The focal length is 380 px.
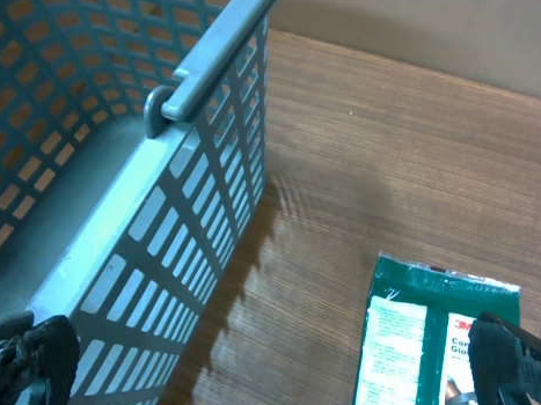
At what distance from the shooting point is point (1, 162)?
0.37 metres

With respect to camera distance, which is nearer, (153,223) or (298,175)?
(153,223)

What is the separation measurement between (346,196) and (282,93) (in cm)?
18.1

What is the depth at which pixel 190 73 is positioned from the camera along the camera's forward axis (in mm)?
158

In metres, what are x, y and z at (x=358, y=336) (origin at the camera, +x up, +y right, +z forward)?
(-0.130, 0.086, 0.363)

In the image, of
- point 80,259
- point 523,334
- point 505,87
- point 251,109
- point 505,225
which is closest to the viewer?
point 523,334

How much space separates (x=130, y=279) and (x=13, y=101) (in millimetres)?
283

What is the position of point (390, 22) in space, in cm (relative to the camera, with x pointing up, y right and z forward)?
(23.3, 15.6, 48.2)

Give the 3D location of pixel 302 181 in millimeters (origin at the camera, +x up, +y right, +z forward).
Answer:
(25, 39, 450)

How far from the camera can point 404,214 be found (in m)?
0.41

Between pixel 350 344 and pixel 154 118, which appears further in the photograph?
pixel 350 344

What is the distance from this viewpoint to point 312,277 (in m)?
0.40

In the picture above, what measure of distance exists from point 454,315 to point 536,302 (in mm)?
83

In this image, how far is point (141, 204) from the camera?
14.3 centimetres

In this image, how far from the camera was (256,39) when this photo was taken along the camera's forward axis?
232 millimetres

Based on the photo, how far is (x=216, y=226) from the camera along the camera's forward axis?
290 mm

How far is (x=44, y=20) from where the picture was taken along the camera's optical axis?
13.73 inches

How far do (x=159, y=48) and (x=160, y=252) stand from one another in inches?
9.06

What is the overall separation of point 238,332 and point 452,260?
23.2 cm

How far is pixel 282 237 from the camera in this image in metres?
0.42

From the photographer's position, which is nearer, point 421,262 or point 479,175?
point 421,262

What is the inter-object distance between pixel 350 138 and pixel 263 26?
0.848ft

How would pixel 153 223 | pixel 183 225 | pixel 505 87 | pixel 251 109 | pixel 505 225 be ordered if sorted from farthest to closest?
pixel 505 87, pixel 505 225, pixel 251 109, pixel 183 225, pixel 153 223
